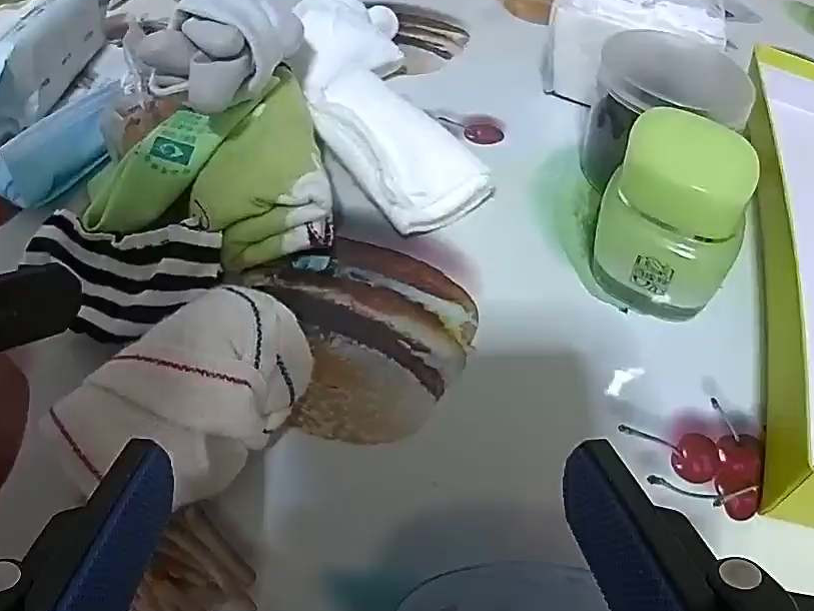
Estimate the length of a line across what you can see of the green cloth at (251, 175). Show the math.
Real size: about 5.3 cm
Endpoints: (192, 193), (320, 156)
Size in the image = sqrt((320 - 192)^2 + (193 - 156)^2) = 133 px
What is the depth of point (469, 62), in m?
0.337
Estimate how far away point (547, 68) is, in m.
0.331
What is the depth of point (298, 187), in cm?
22.4
